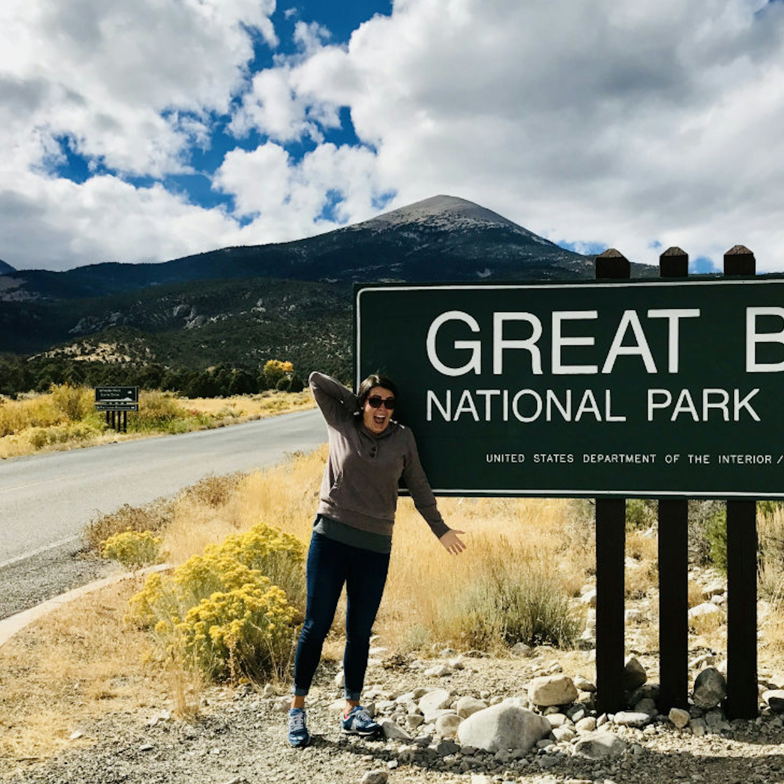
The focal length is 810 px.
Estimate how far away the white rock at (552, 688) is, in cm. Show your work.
Endpoints: (527, 695), (577, 689)
Actual size ≈ 27.9 cm
Size in the image = √((577 - 527)² + (695 - 689)²) = 50 px
Distance = focal length · actual size / size in the image = 810 · 27.9 / 50 = 452.0 cm
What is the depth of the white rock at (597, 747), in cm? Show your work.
Endpoints: (574, 745), (626, 745)
Actual size ≈ 25.3 cm
Size in the image = 626 - 574 = 52 px
Distance = focal length · actual size / size in the image = 810 · 25.3 / 52 = 394.1 cm
